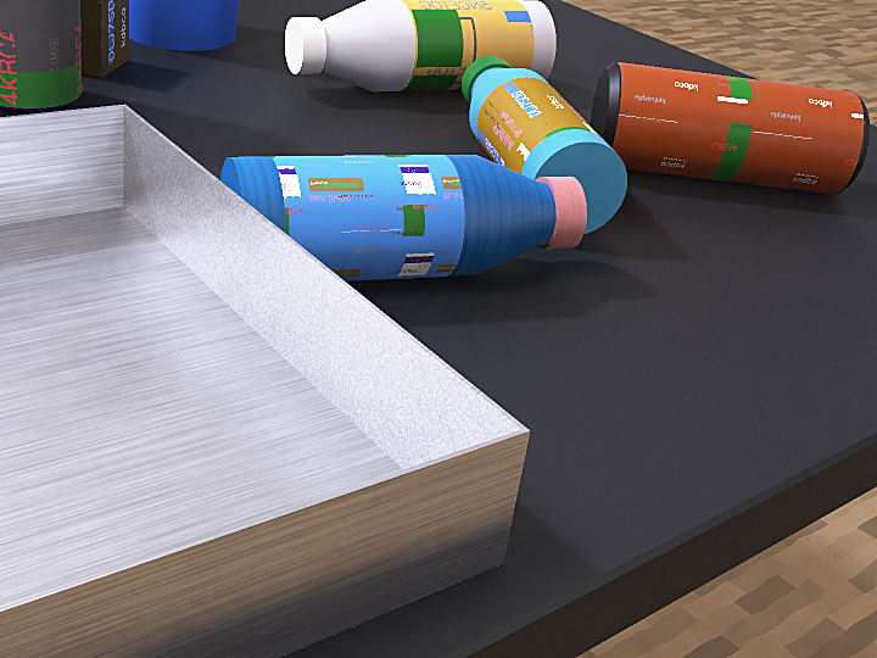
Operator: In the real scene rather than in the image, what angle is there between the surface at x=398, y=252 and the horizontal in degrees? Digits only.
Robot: 82
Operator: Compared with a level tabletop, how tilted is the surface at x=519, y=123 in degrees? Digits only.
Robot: 50
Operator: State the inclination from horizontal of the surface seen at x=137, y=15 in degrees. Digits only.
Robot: 86
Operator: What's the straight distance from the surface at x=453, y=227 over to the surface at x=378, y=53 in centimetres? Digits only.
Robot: 22.2
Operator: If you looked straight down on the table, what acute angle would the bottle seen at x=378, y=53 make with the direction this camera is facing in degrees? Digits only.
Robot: 60
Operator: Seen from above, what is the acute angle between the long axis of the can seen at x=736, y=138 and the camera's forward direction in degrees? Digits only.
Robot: 85
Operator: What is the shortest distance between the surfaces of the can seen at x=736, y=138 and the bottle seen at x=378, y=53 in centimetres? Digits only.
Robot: 6.8
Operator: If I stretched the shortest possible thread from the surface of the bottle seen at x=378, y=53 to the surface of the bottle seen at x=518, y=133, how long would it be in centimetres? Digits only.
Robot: 2.9
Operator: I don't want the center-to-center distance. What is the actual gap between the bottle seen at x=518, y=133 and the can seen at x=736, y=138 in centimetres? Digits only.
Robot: 1.6
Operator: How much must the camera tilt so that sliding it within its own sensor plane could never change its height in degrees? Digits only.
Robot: 61
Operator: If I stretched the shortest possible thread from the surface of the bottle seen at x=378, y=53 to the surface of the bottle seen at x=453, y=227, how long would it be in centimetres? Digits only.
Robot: 17.1
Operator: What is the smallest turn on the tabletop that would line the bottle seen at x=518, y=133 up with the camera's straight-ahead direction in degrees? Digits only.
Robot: 19
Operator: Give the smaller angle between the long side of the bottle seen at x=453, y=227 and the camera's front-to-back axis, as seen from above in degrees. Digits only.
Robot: 66
